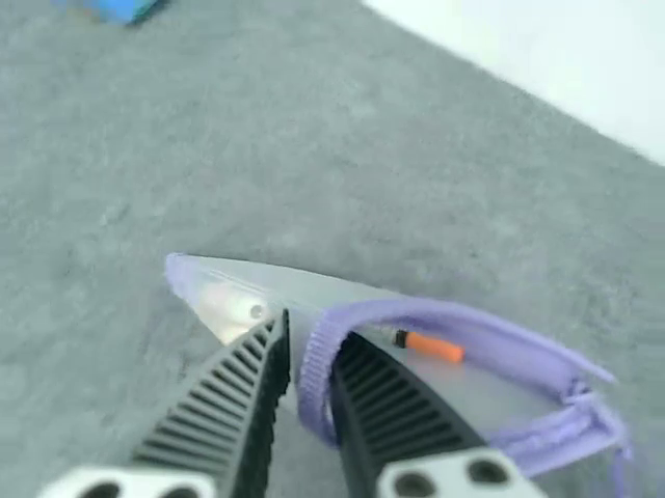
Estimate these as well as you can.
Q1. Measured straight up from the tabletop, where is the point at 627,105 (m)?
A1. 0.043 m

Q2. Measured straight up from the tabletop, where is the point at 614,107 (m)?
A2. 0.034 m

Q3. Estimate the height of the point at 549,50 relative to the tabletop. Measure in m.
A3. 0.053 m

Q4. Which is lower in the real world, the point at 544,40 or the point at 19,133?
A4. The point at 19,133

